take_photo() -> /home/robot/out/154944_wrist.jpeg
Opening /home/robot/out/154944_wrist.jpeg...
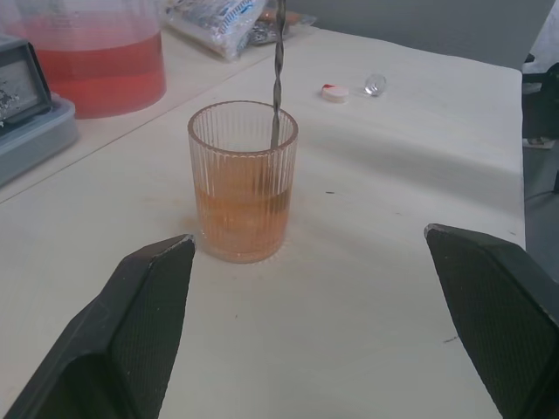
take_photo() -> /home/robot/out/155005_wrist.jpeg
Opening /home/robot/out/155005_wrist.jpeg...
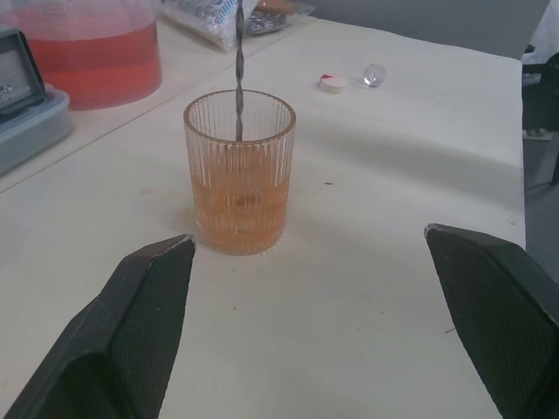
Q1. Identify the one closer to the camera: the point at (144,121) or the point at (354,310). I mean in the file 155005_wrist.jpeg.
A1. Of the point at (144,121) and the point at (354,310), the shallower in depth is the point at (354,310).

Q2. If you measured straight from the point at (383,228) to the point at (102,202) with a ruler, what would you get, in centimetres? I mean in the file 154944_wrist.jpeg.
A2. The estimated distance from the point at (102,202) to the point at (383,228) is 23.4 centimeters.

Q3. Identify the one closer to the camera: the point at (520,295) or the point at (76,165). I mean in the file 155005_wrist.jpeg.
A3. Comparing the point at (520,295) with the point at (76,165), the nearer to the camera is the point at (520,295).

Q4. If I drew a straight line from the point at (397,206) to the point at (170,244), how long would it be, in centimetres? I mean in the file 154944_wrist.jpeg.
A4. The segment joining the point at (397,206) and the point at (170,244) has a length of 25.4 centimeters.

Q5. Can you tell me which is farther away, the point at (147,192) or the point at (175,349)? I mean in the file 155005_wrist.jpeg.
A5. Comparing how far the point at (147,192) and the point at (175,349) are from the camera, the farther is the point at (147,192).

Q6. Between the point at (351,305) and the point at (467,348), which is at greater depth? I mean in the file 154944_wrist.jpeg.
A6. Out of the point at (351,305) and the point at (467,348), the one further from the camera is the point at (351,305).

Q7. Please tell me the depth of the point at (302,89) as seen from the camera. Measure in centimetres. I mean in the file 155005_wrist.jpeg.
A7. Relative to the camera, the point at (302,89) sits at a depth of 45.3 centimeters.

